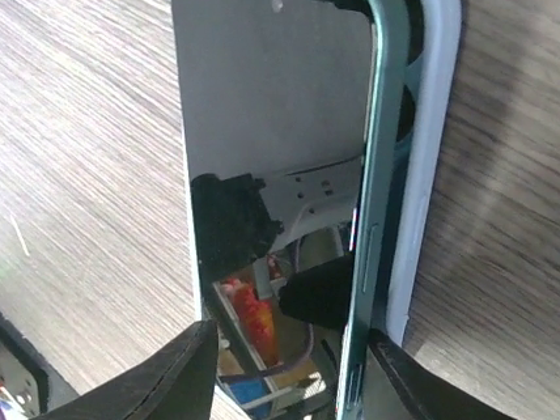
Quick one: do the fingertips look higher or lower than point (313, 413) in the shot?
higher

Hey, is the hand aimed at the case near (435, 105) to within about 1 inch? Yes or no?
no

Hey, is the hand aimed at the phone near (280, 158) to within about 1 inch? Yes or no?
no

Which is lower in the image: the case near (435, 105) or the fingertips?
the fingertips

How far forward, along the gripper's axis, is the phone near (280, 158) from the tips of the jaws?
0.8 inches

